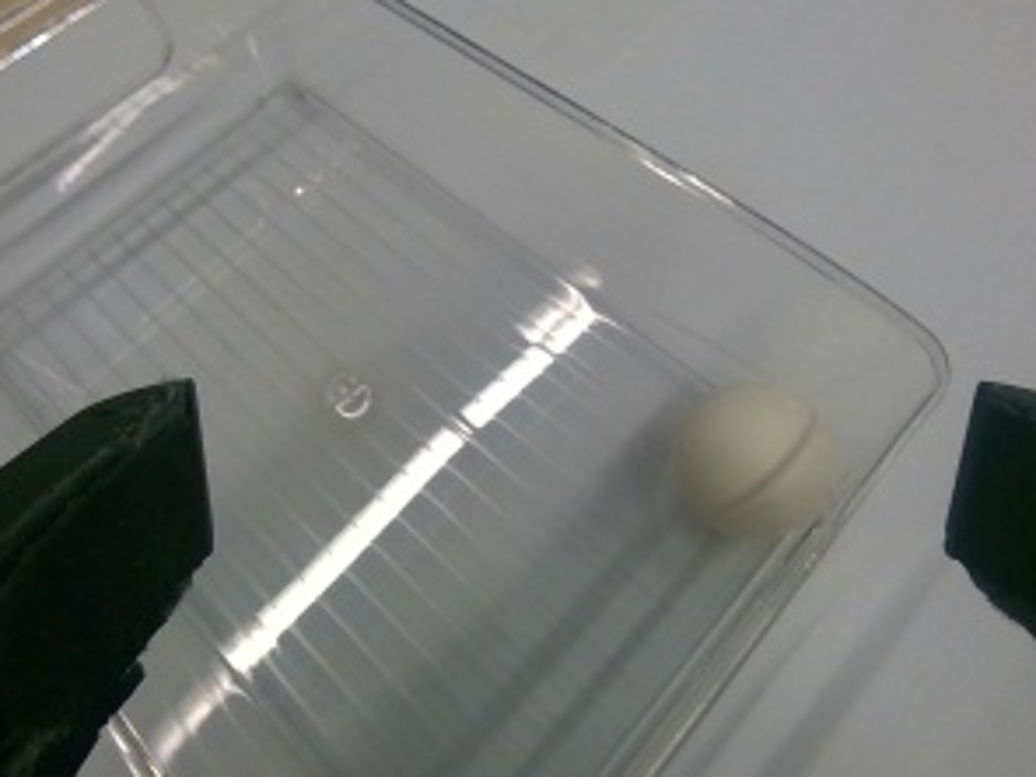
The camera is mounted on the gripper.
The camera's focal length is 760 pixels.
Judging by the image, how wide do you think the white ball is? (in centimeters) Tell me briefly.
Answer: Somewhere near 3.7 centimetres.
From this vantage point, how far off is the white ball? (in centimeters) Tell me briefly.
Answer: 18.1 centimetres from the camera.
